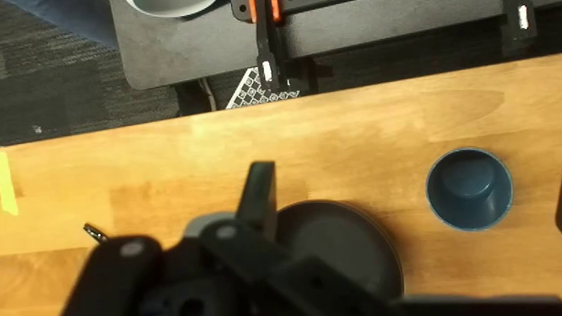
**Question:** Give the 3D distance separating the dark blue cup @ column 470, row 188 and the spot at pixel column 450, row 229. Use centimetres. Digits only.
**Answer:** 5.0

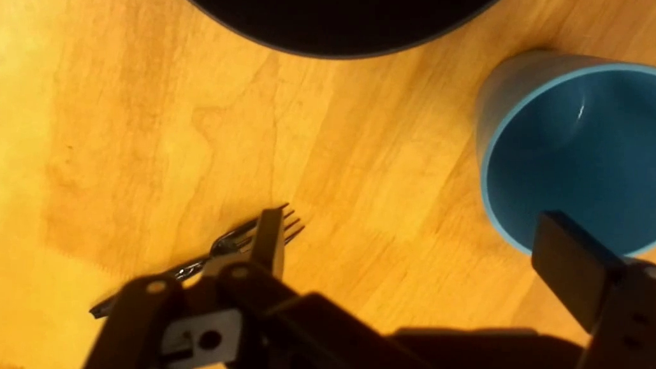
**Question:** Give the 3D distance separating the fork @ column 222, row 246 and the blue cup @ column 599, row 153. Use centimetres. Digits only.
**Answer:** 20.9

